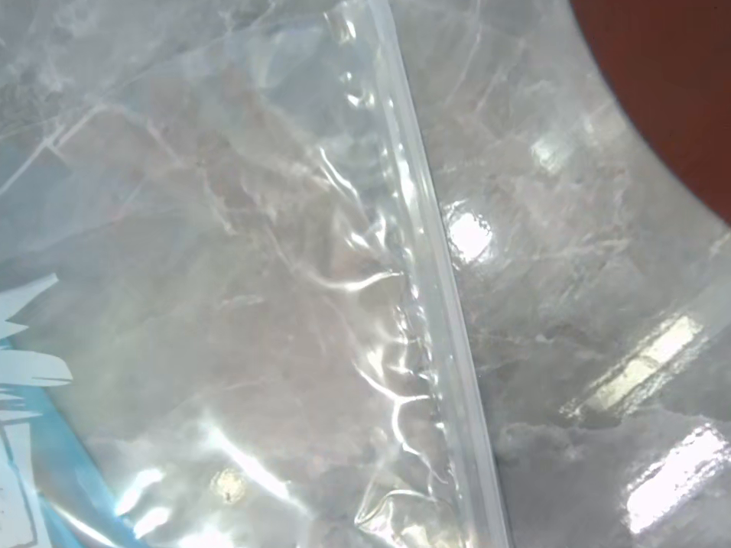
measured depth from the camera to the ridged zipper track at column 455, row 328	14.9 centimetres
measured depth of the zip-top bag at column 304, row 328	16.1 centimetres
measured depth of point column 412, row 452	15.0 centimetres
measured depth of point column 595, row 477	13.5 centimetres
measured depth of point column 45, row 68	19.1 centimetres
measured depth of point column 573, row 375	13.9 centimetres
